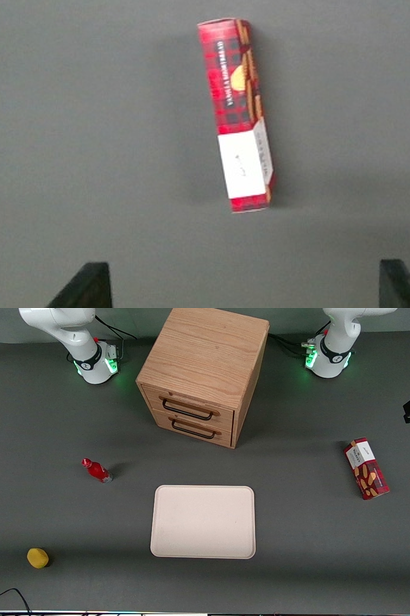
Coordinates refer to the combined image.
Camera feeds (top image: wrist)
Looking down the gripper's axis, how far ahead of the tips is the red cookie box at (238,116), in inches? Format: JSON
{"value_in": 13.5}
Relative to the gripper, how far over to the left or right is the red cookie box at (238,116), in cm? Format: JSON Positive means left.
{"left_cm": 2.6}
